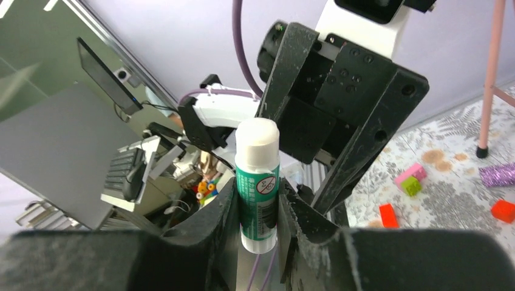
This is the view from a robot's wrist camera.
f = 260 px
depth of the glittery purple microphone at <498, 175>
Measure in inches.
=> 18.1in
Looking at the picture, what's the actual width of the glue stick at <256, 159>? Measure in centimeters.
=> 1.9cm
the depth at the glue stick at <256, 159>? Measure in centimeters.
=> 10.6cm
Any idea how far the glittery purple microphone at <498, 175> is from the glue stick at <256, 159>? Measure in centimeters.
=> 55.3cm
